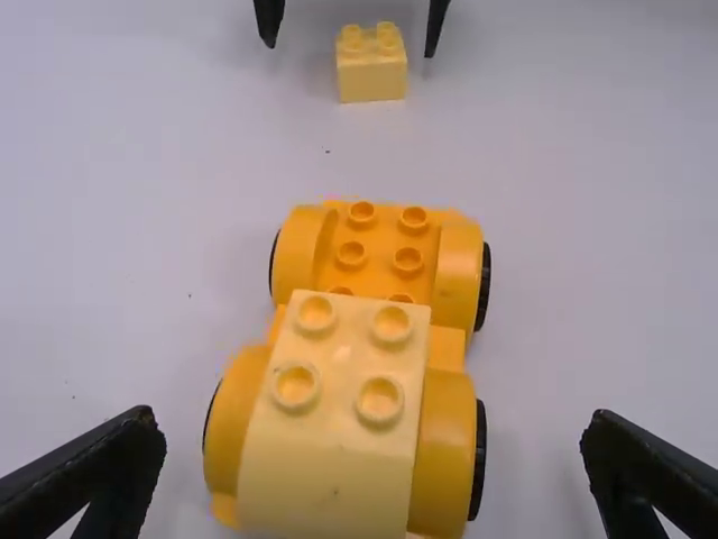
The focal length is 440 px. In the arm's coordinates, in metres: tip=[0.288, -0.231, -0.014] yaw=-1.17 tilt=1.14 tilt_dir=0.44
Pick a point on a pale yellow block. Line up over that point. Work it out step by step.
Pale yellow block: pixel (348, 416)
Going straight down, the gripper lands at: (370, 432)
Offset right in the image: about -0.003 m
Offset up in the image: about -0.002 m
Image right, in the arm's axes = (cos(yaw), sin(yaw)) = (cos(-1.17), sin(-1.17)) = (0.390, -0.921)
Image up, in the arm's axes = (-sin(yaw), cos(yaw)) = (0.921, 0.390)
Move = offset right * image right + offset up * image up = -0.003 * (0.390, -0.921) + (-0.002) * (0.921, 0.390) = (-0.003, 0.002) m
New position = tip + move = (0.288, -0.231) + (-0.003, 0.002) = (0.285, -0.229) m
Length of the move = sqrt((-0.003)^2 + 0.002^2) = 0.004 m
Lined up before moving (within 0.02 m)? 0.004 < 0.02, so yes
